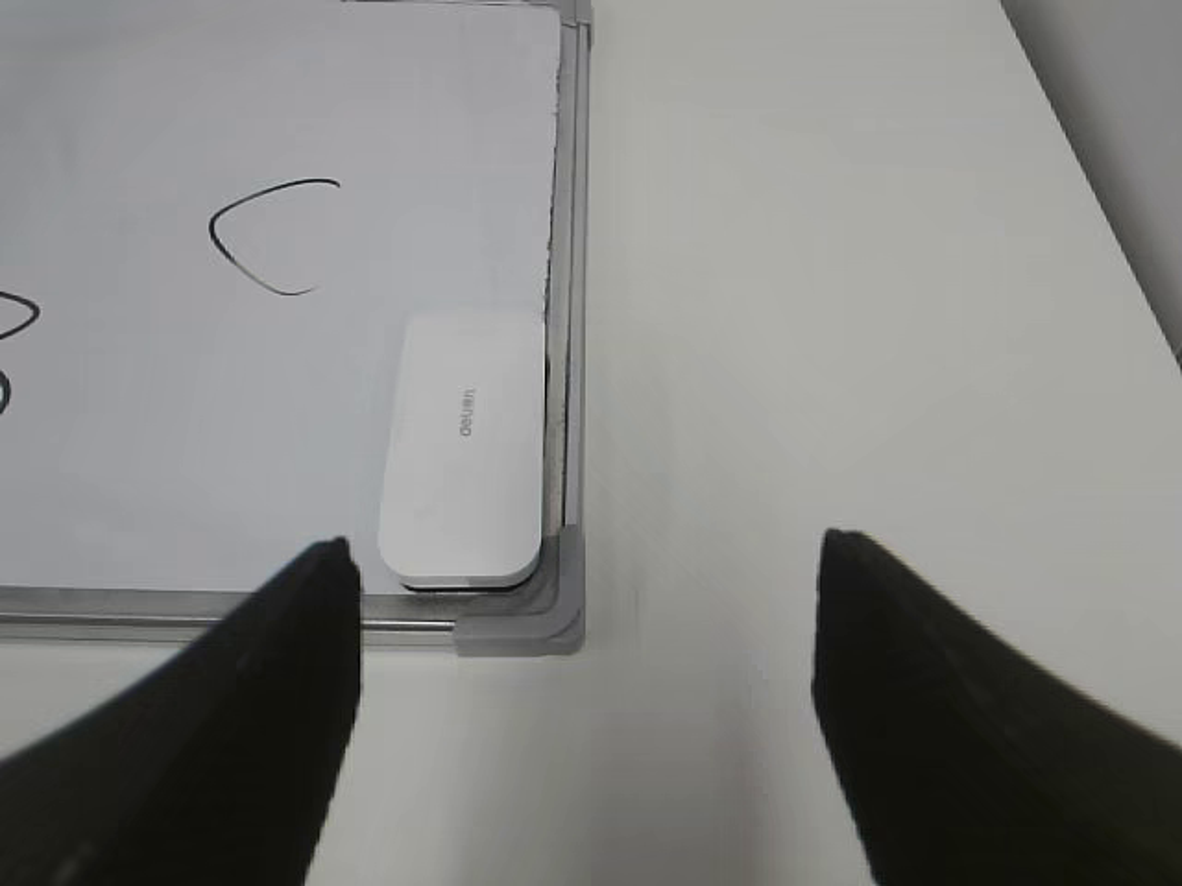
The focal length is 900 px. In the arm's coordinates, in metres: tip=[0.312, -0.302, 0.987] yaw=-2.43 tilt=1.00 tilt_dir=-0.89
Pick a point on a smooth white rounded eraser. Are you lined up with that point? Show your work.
Smooth white rounded eraser: pixel (464, 451)
Spot straight below the gripper: (549, 844)
Gap right in the picture ≈ -0.037 m
Gap up in the picture ≈ 0.155 m
Picture right, in the arm's axes = (cos(yaw), sin(yaw)) = (cos(-2.43), sin(-2.43)) = (-0.757, -0.653)
Picture up, in the arm's axes = (-sin(yaw), cos(yaw)) = (0.653, -0.757)
Move = gap right × picture right + gap up × picture up = -0.037 × (-0.757, -0.653) + 0.155 × (0.653, -0.757) = (0.129, -0.093) m
New position = tip + move = (0.312, -0.302) + (0.129, -0.093) = (0.441, -0.395) m
Distance to move = √(0.129² + (-0.093)²) = 0.159 m
Lined up (within 0.02 m)? 0.159 ≥ 0.02, so no
